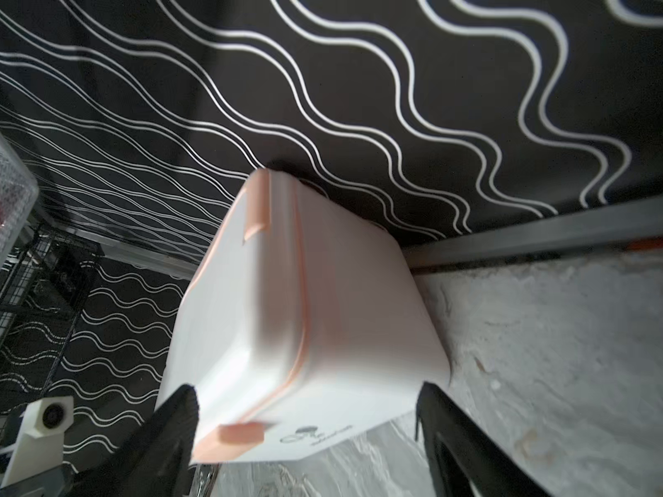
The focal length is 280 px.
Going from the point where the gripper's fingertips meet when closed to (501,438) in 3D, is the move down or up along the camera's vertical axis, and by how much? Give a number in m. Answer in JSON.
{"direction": "down", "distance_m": 0.053}

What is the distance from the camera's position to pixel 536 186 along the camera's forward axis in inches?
7.26

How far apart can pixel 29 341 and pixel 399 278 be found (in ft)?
2.109

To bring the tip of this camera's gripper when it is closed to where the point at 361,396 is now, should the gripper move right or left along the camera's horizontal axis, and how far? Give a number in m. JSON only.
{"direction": "right", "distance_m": 0.024}

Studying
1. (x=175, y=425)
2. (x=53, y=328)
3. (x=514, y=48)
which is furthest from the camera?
(x=53, y=328)

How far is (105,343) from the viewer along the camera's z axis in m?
0.520

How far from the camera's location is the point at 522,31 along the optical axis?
0.113 metres

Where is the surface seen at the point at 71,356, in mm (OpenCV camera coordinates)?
(-487, 189, 488)

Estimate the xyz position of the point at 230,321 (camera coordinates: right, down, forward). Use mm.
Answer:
(-56, 37, 149)

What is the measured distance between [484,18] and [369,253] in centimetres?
14.1

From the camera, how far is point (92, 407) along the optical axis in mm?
498

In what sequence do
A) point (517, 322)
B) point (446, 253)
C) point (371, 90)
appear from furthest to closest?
point (446, 253)
point (517, 322)
point (371, 90)

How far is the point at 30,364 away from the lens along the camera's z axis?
0.449 metres

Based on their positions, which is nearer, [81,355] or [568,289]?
[568,289]

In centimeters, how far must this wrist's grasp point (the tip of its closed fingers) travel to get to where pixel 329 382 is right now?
5.4

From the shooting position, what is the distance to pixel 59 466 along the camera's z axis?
21.5cm

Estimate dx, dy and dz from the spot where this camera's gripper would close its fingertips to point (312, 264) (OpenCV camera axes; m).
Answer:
(-0.005, -0.040, 0.072)

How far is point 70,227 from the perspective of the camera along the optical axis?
0.477 meters

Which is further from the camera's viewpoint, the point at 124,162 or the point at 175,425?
the point at 124,162

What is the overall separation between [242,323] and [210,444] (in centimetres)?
9.1

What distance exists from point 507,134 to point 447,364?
14.1cm

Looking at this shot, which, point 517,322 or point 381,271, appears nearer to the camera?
point 517,322

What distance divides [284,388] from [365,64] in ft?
0.505

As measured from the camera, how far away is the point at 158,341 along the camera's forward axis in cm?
57.5

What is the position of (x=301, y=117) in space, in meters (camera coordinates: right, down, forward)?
(-0.020, -0.078, 0.175)

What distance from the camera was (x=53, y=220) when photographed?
452 millimetres

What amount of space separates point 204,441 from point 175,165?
21.6 centimetres
